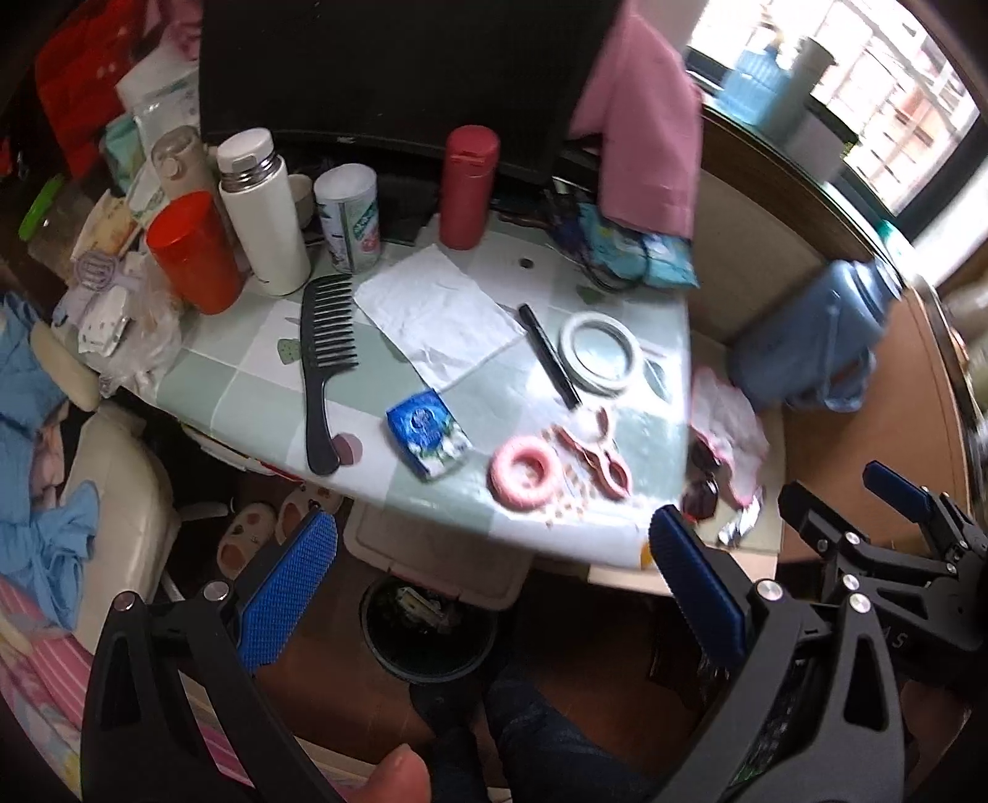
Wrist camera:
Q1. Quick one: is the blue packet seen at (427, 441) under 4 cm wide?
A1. Nope

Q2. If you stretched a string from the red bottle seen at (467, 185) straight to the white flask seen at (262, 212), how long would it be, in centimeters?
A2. About 21.2 cm

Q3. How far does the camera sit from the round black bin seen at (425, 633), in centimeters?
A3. About 83.7 cm

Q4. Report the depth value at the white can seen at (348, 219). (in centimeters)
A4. About 33.8 cm

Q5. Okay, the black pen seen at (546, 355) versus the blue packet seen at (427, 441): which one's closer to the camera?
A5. The blue packet

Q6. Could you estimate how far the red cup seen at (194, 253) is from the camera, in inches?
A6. About 10.8 in

